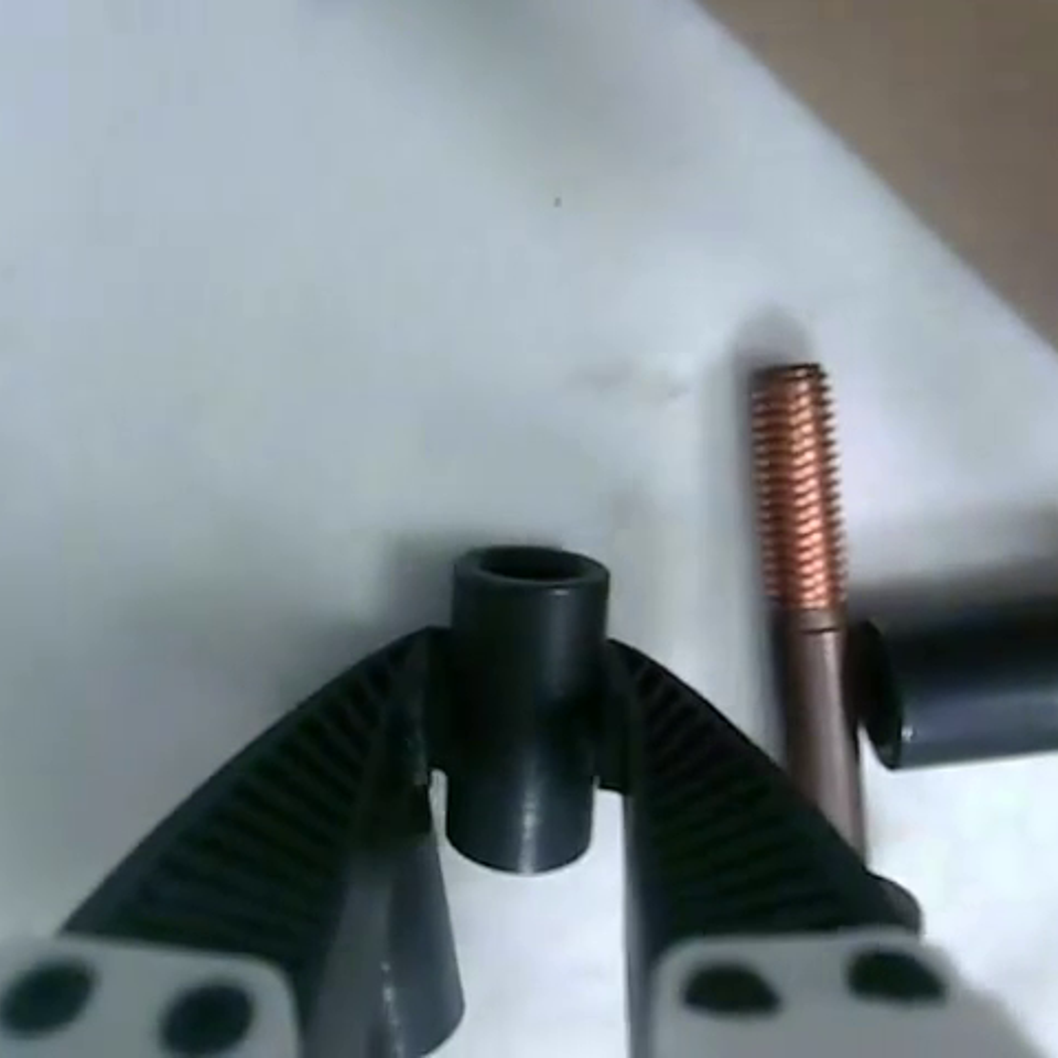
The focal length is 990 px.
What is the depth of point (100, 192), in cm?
10.7
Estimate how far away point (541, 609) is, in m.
0.11
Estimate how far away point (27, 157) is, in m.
0.11
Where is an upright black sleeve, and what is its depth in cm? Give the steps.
Position in the image: (527, 739)
Edges: (524, 547), (524, 873)
Span in the image = 873 - 547 = 326 px
True span ~ 3.9 cm
Depth = focal length * true span / span in the image = 990 * 3.9 / 326 = 11.8 cm
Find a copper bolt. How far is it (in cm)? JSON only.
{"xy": [803, 563], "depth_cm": 11.1}
